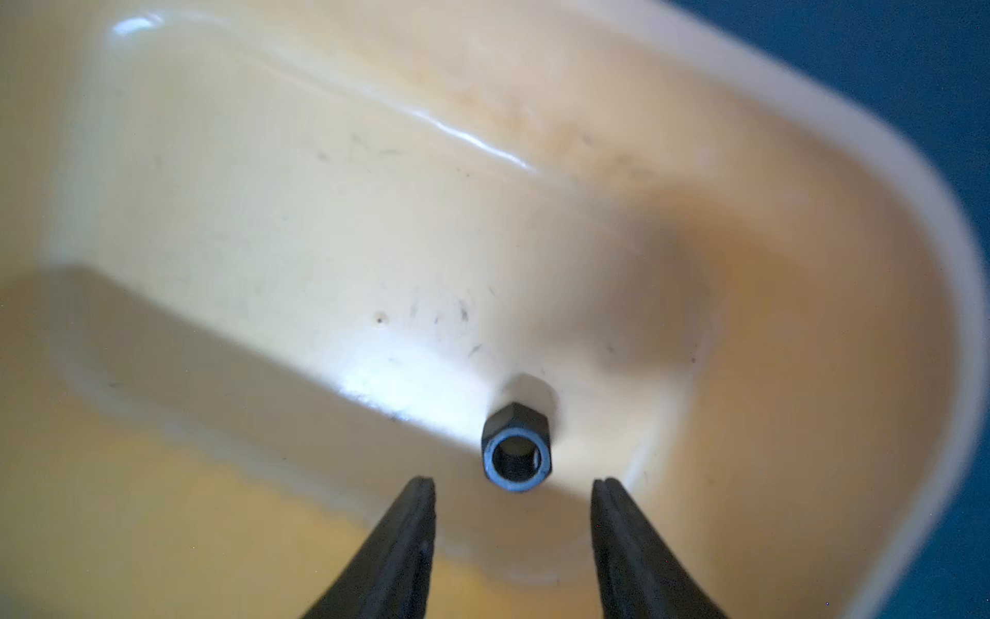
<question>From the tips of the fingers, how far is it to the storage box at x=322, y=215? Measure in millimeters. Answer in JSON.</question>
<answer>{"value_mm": 106}</answer>
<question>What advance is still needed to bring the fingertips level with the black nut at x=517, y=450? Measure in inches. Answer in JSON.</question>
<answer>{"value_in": 1.2}</answer>
